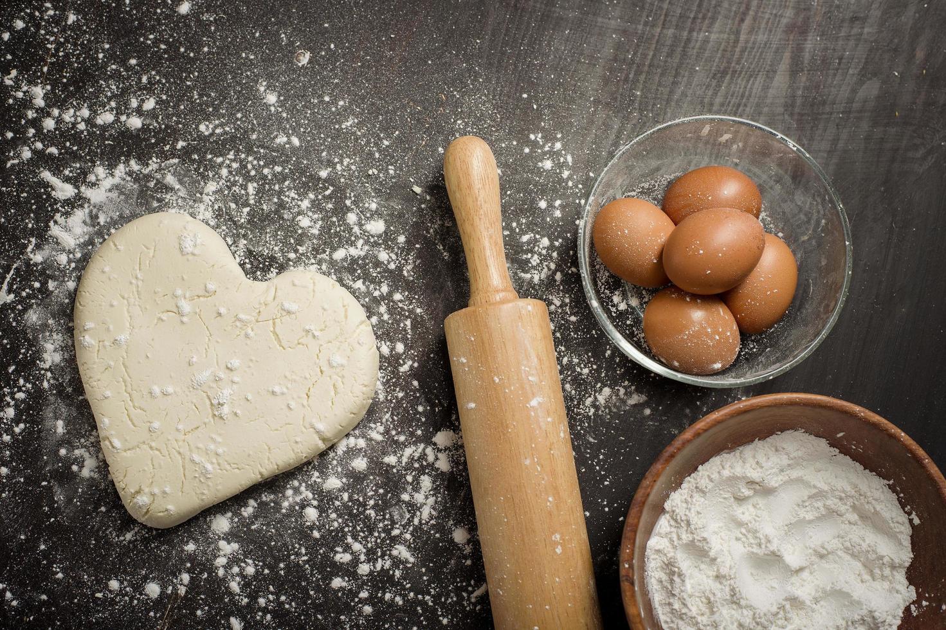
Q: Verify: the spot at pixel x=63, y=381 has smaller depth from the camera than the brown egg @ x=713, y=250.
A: no
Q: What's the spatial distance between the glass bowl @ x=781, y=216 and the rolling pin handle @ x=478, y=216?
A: Around 185 millimetres.
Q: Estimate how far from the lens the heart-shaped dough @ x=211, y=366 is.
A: The camera is 418 millimetres from the heart-shaped dough @ x=211, y=366.
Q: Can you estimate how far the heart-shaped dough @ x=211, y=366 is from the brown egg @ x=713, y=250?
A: ~287 millimetres
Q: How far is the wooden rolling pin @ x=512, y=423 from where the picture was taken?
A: 386 millimetres.
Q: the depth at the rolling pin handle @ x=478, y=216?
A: I'd estimate 401 millimetres.
